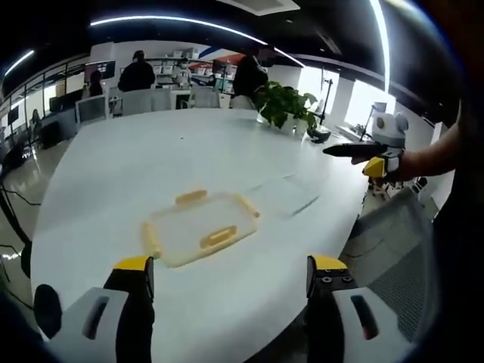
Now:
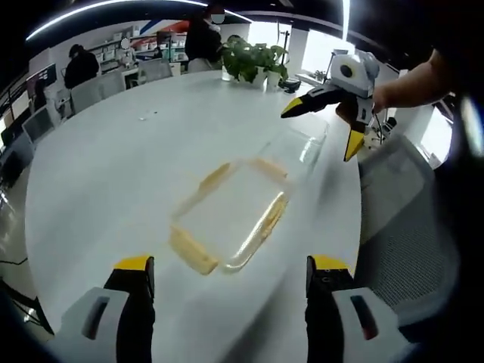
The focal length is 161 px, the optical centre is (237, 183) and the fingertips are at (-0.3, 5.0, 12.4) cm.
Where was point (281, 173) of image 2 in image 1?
[252, 212]
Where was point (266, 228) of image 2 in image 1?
[207, 247]
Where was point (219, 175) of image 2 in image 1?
[195, 199]
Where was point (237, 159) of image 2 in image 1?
[222, 191]
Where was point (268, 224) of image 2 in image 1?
[209, 245]
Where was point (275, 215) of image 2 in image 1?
[220, 241]
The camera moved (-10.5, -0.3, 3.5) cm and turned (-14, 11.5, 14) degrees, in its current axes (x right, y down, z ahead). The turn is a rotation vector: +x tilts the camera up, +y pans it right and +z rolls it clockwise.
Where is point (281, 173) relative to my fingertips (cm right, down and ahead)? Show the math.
Match in image 1: (252, 212)
Lens distortion: small
Without the rotation = (252, 212) rotated by (14, -11.5, -14) degrees = (221, 172)
Disparity in x = 221 - 281 = -60 px
Pixels from centre = 221 - 237 = -16 px
Depth = (focal length · move right - pixels from centre · move ahead) / disparity = (161 · (-10.5) - (-16) · 3.5) / (-60) = (-1690.5 - (-56)) / (-60) = -1634.5 / (-60) = 27.2 cm
Right of the camera ≈ 7.6 cm
Down from the camera ≈ -1.7 cm
Offset = (right, down, depth) - fingertips = (7.6, -1.7, 27.2) - (-0.3, 5.0, 12.4) = (7.9, -6.7, 14.8) cm
Is that point where the fingertips would close? no
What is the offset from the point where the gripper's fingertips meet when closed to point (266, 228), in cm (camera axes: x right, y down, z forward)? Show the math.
Match in image 1: (207, 247)
Lens distortion: small
Without the rotation = (207, 247) rotated by (14, -11.5, -14) degrees = (187, 216)
Disparity in x = 187 - 266 = -79 px
Pixels from centre = 187 - 237 = -50 px
Depth = (focal length · move right - pixels from centre · move ahead) / disparity = (161 · (-10.5) - (-50) · 3.5) / (-79) = (-1690.5 - (-175)) / (-79) = -1515.5 / (-79) = 19.2 cm
Right of the camera ≈ 3.6 cm
Down from the camera ≈ 5.6 cm
Offset = (right, down, depth) - fingertips = (3.6, 5.6, 19.2) - (-0.3, 5.0, 12.4) = (3.9, 0.6, 6.8) cm
Is that point where the fingertips would close? no
